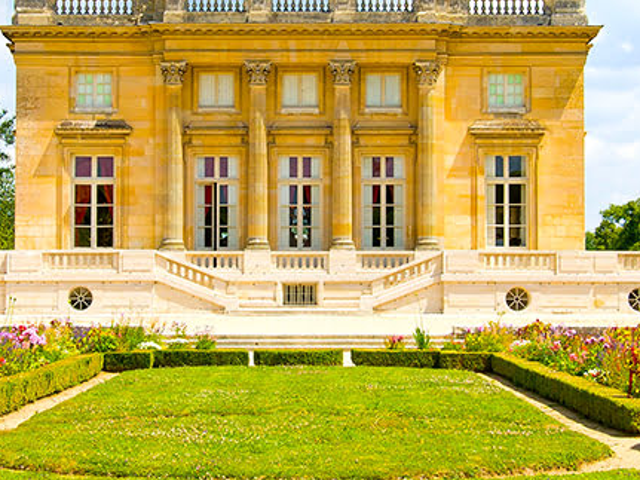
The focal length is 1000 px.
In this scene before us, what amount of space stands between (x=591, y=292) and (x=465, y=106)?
424 inches

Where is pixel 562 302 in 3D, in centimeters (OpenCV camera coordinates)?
(744, 191, 3106)

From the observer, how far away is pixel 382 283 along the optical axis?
31542 millimetres

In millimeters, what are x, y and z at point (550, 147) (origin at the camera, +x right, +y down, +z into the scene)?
(8898, -3579, 38927)

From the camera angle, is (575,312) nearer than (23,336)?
No

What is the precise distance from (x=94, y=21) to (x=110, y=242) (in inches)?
338

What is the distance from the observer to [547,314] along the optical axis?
99.8 feet

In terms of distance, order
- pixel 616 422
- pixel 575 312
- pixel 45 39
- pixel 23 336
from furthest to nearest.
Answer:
pixel 45 39, pixel 575 312, pixel 23 336, pixel 616 422

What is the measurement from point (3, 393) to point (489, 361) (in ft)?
31.9

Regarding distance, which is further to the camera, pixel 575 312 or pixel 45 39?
pixel 45 39

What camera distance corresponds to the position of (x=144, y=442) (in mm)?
11431

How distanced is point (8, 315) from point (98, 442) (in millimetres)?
19138

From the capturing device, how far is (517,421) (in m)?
13.0

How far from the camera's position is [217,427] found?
12.4 m

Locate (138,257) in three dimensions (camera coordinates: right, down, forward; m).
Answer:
(-5.52, 0.53, 30.39)

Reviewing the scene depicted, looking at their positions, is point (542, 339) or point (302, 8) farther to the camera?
point (302, 8)

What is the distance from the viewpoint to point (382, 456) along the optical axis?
1050cm

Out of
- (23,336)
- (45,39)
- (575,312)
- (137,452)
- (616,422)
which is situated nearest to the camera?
(137,452)

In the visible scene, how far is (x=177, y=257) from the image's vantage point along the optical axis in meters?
32.3

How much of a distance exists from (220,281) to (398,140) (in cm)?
1119

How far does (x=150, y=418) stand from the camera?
13233 millimetres

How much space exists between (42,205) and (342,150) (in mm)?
11677

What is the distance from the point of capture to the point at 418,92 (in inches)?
1515
